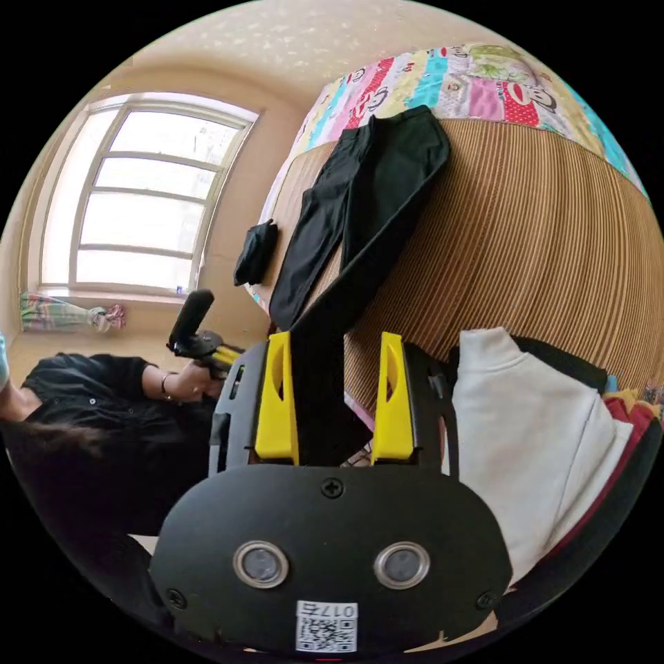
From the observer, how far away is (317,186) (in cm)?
51.3

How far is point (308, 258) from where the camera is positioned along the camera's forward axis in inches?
19.68

